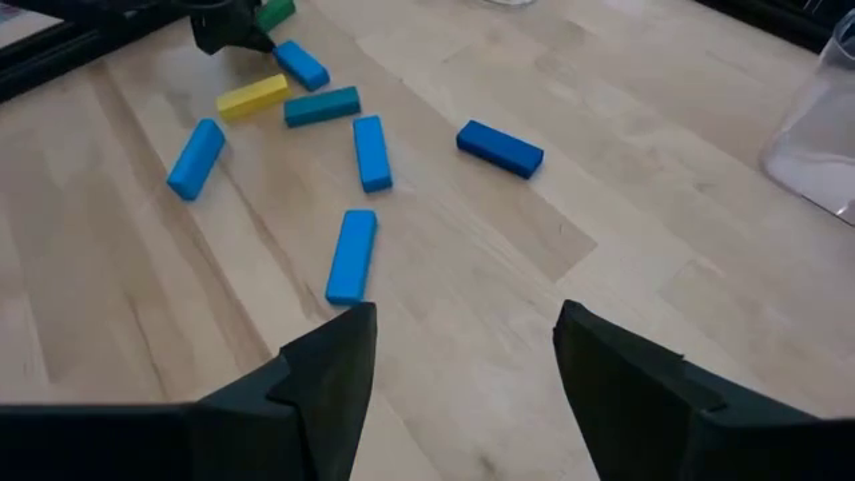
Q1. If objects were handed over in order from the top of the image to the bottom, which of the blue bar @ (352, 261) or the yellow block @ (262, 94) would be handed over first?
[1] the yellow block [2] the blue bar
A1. [1]

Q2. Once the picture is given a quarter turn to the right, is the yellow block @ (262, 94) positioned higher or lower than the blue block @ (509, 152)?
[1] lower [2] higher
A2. [2]

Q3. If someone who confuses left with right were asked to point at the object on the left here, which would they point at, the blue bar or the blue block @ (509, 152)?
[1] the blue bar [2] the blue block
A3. [2]

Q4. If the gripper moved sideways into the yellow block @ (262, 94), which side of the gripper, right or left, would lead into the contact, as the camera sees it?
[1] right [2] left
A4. [2]

